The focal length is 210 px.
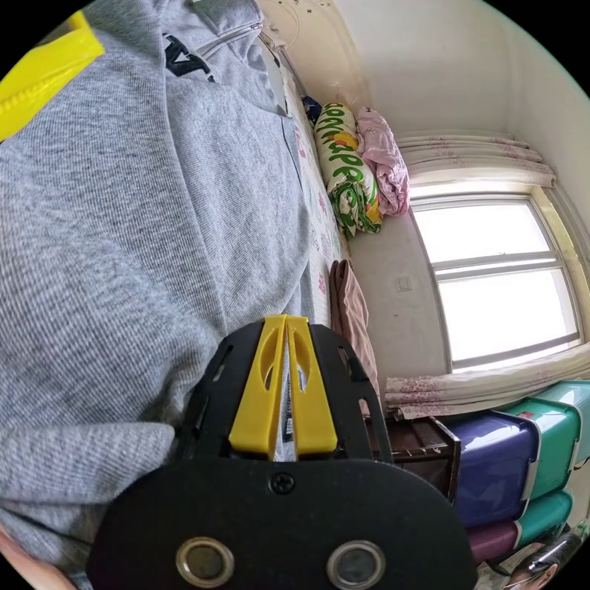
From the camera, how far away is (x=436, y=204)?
5.450 ft

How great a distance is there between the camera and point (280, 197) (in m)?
0.265

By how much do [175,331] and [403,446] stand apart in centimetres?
87.1

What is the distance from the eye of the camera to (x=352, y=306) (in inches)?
23.02

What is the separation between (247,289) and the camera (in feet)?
0.518

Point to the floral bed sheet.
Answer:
(318, 236)

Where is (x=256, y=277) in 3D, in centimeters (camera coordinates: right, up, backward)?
(-3.2, 1.4, -17.0)

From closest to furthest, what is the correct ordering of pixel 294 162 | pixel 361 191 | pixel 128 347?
1. pixel 128 347
2. pixel 294 162
3. pixel 361 191

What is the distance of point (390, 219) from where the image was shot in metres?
1.555

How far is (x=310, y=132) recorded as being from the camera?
3.801 feet

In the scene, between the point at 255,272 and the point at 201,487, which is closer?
the point at 201,487

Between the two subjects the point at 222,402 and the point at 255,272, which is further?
the point at 255,272

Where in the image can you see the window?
(501, 280)

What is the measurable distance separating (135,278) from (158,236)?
25 mm

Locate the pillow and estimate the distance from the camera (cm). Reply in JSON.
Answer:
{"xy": [345, 161], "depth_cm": 107.1}

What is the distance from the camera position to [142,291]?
75 millimetres

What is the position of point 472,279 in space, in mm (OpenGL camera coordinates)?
(1402, 169, -1335)

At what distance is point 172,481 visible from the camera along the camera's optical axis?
0.115 ft

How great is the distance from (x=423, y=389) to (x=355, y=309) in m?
0.796

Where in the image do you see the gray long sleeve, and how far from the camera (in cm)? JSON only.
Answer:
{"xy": [114, 243], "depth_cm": 7.0}
